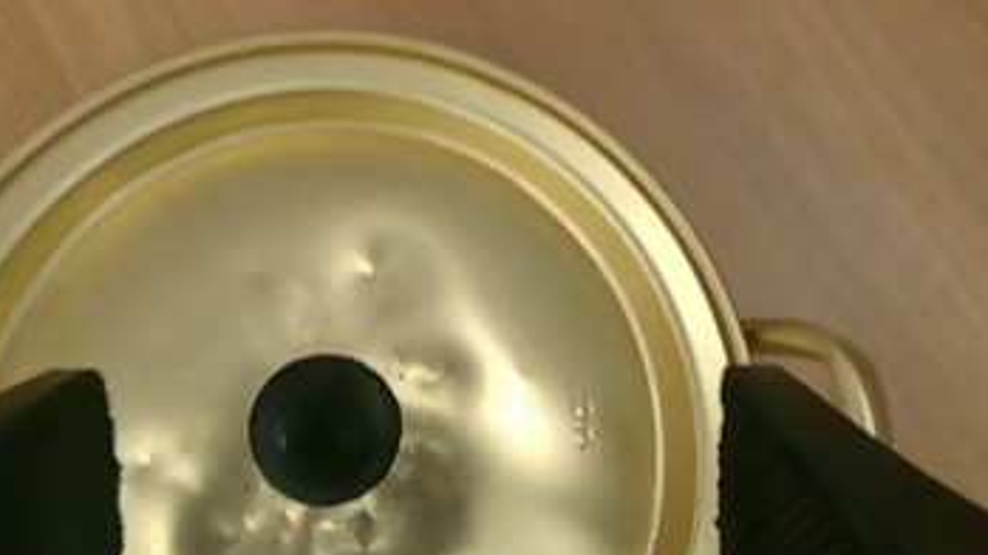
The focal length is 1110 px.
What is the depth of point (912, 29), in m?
0.345
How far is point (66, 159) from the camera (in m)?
0.219
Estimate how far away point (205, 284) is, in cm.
21.9
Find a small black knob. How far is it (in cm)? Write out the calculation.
Pixel: (321, 428)
Edge pixels: (250, 431), (400, 431)
Size in the image = 400 - 250 = 150 px
Physical size ≈ 2.6 cm
Distance from the camera = focal length * physical size / size in the image = 1110 * 2.6 / 150 = 19.2 cm
